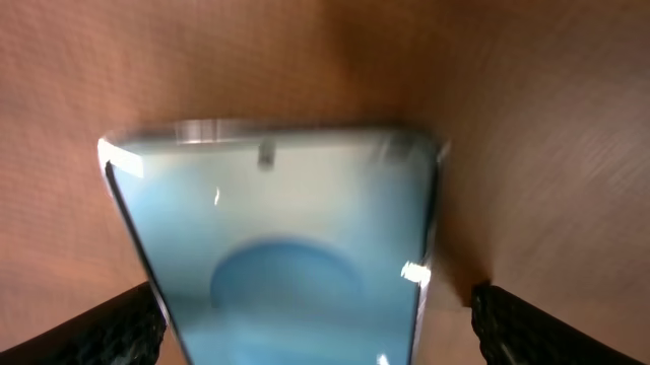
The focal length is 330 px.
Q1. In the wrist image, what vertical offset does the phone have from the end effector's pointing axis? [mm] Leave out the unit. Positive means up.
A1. +33

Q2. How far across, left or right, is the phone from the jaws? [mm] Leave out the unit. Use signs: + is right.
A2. -9

